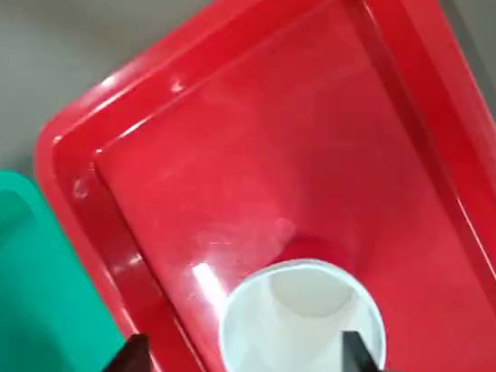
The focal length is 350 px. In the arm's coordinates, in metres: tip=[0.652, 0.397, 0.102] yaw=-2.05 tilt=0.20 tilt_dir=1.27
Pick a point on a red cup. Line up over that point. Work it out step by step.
Red cup: at (293, 338)
Going straight down, the gripper lands at: (279, 276)
Error right in the image ≈ 0.013 m
Error up in the image ≈ -0.026 m
Image right, in the arm's axes = (cos(yaw), sin(yaw)) = (cos(-2.05), sin(-2.05)) = (-0.461, -0.887)
Image up, in the arm's axes = (-sin(yaw), cos(yaw)) = (0.887, -0.461)
Move = error right · image right + error up · image up = 0.013 · (-0.461, -0.887) + (-0.026) · (0.887, -0.461) = (-0.029, 0.000) m
New position = tip + move = (0.652, 0.397) + (-0.029, 0.000) = (0.623, 0.397) m
Length of the move = √((-0.029)² + 0.000²) = 0.029 m
Lined up before moving (within 0.02 m)? 0.029 ≥ 0.02, so no
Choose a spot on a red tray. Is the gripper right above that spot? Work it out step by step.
Red tray: at (411, 267)
Going straight down, the gripper lands at: (279, 276)
Error right in the image ≈ 0.085 m
Error up in the image ≈ 0.007 m
Image right, in the arm's axes = (cos(yaw), sin(yaw)) = (cos(-2.05), sin(-2.05)) = (-0.461, -0.887)
Image up, in the arm's axes = (-sin(yaw), cos(yaw)) = (0.887, -0.461)
Move = error right · image right + error up · image up = 0.085 · (-0.461, -0.887) + 0.007 · (0.887, -0.461) = (-0.033, -0.079) m
New position = tip + move = (0.652, 0.397) + (-0.033, -0.079) = (0.619, 0.318) m
Length of the move = √((-0.033)² + (-0.079)²) = 0.086 m
Lined up (within 0.02 m)? 0.086 ≥ 0.02, so no
